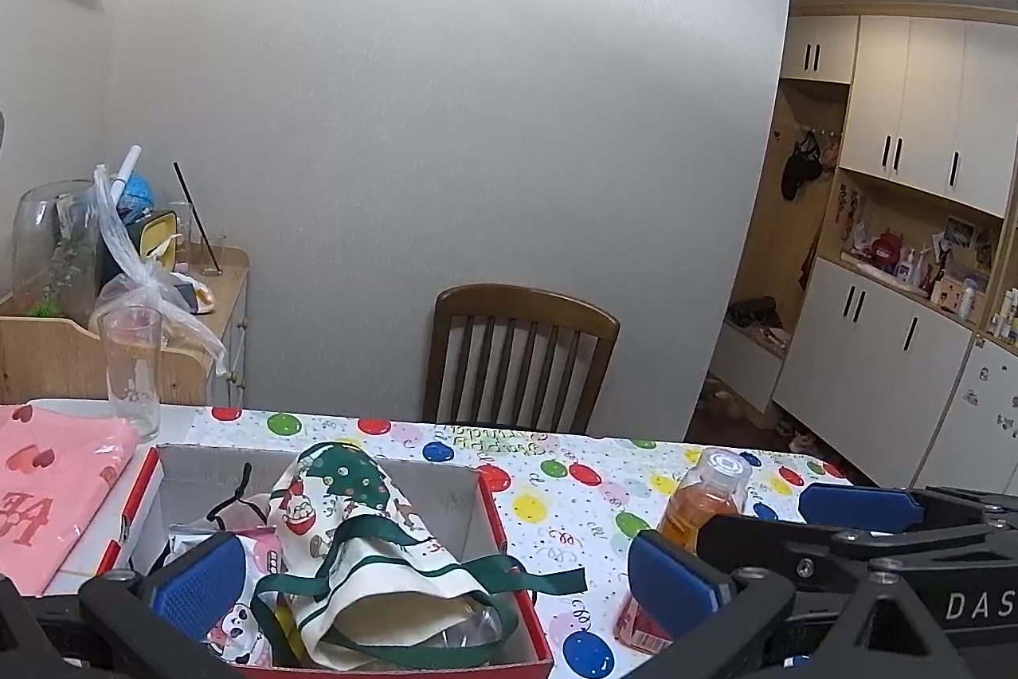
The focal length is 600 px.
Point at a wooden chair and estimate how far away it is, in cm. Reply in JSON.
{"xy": [520, 354], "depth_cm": 147.6}
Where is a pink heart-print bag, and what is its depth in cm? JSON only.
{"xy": [6, 501], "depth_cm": 46.6}
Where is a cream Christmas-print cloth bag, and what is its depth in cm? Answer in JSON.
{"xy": [357, 541], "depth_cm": 36.0}
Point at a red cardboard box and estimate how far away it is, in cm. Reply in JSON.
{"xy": [528, 653], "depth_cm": 34.6}
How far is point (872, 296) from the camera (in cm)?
211.4
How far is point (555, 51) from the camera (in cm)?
117.4
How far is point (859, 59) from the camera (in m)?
1.989
